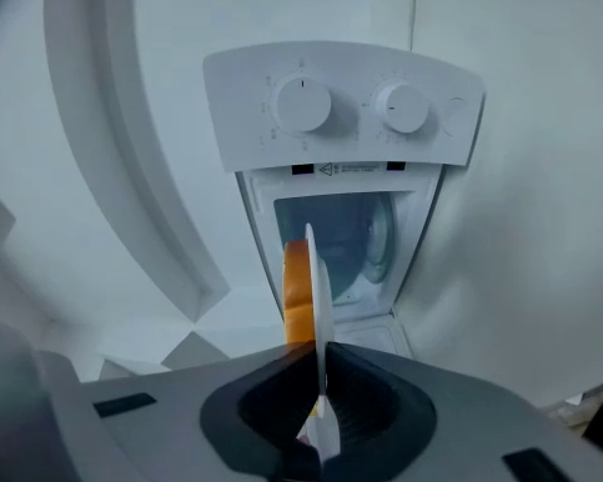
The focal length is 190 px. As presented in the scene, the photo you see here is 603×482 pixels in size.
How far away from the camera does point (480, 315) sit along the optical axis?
157mm

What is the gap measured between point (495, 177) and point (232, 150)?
251 millimetres

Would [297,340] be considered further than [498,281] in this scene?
No

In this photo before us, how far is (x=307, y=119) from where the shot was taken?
5.23 inches

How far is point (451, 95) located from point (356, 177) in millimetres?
125

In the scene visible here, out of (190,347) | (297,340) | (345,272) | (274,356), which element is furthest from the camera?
(190,347)

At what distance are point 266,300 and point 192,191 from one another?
1.648 ft

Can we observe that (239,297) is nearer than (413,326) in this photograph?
No

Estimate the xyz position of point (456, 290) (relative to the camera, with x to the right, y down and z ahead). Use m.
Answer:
(0.210, 0.068, 0.201)

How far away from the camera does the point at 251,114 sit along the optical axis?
12.8cm

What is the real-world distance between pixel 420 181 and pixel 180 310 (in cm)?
86.9

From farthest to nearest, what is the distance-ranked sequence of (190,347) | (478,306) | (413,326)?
(190,347) → (413,326) → (478,306)

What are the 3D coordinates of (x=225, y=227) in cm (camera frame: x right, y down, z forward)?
(-26.4, -4.6, 64.3)

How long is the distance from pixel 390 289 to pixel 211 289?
0.797m

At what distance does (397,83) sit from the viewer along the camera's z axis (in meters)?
0.114

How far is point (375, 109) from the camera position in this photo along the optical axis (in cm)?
12.9

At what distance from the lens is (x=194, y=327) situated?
729 mm

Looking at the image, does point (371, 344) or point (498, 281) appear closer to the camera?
point (498, 281)

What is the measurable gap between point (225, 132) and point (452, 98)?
0.198m

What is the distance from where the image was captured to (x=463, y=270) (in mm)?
187

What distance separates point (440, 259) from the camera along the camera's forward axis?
0.235 meters

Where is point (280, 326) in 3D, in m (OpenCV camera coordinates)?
(-0.089, 0.333, 0.703)

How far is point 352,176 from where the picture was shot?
0.191 metres
